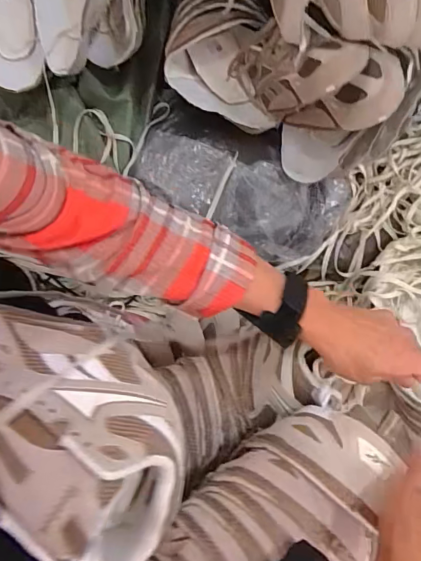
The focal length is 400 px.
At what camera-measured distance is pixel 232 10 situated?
597 mm

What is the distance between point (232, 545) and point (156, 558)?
59mm

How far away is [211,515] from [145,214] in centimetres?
26.0

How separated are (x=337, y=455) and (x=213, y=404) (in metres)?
0.15

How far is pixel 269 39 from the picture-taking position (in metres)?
0.54

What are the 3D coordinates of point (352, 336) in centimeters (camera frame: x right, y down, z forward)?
(12.2, 4.6, 35.3)

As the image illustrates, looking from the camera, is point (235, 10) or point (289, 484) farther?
point (235, 10)

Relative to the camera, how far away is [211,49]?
60.9 cm

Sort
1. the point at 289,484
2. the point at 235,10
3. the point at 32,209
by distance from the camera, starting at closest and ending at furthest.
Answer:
the point at 32,209
the point at 289,484
the point at 235,10

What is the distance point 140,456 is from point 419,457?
0.762 feet

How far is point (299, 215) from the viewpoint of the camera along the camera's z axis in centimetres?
66.3

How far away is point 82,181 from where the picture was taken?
27.8 centimetres

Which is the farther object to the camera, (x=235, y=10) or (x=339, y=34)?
(x=235, y=10)

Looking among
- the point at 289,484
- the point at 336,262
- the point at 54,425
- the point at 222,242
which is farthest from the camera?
the point at 336,262

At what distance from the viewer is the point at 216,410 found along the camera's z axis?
480 mm

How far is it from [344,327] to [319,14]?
0.42 metres

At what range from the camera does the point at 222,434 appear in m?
0.47

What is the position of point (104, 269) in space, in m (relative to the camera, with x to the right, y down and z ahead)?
(-0.079, -0.009, 0.302)

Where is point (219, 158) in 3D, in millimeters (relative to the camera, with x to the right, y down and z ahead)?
(14, -198, 627)

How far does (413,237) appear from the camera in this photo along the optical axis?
64.2 cm

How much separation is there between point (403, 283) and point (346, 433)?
329mm

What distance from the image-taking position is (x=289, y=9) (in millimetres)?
465

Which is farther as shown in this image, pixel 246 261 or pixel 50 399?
pixel 246 261
